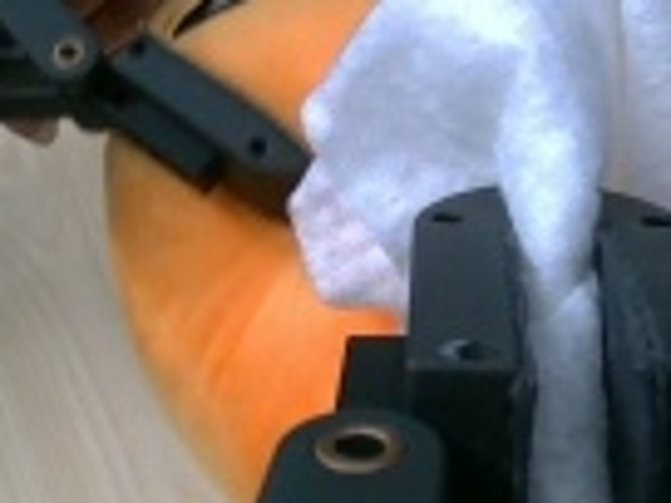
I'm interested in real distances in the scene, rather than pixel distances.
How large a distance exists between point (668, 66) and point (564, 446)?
56 millimetres

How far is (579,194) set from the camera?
9.6 centimetres

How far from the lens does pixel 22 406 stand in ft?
1.079

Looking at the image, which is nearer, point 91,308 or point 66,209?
point 91,308

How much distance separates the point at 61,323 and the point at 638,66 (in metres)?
0.261

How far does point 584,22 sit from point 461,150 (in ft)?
0.061

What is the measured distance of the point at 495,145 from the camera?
107 mm

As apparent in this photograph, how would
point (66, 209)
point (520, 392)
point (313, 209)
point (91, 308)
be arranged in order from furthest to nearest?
point (66, 209) → point (91, 308) → point (313, 209) → point (520, 392)

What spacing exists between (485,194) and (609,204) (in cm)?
1.2

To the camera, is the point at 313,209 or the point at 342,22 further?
the point at 342,22

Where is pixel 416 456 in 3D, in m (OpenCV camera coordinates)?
(0.005, 0.013, 0.067)

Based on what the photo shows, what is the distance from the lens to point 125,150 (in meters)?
0.198

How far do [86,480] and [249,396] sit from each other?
0.152 m

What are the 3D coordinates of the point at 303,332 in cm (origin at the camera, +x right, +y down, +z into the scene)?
(-0.4, 1.2, 15.7)

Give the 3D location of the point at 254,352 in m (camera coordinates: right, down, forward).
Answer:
(-0.012, 0.015, 0.160)

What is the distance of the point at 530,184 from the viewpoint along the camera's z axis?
0.098m

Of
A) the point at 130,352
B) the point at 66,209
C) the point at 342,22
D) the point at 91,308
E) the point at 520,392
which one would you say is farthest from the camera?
the point at 66,209

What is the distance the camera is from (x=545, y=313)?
92 mm

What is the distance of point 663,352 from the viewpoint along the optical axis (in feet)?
0.240

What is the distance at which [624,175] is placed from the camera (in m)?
0.123

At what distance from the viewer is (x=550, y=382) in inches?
3.49

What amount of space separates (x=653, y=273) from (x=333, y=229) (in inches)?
2.69
